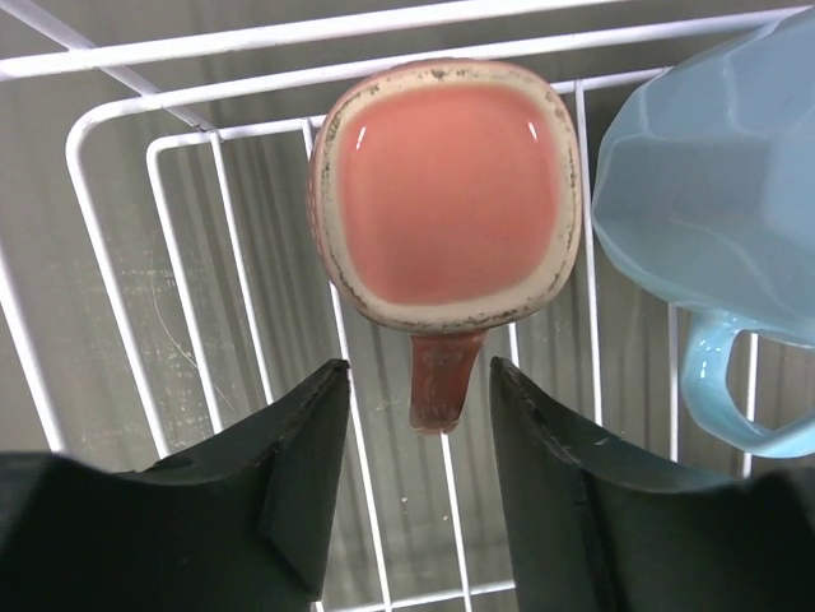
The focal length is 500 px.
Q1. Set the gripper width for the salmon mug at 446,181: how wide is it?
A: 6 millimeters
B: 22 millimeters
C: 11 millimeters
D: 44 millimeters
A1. D

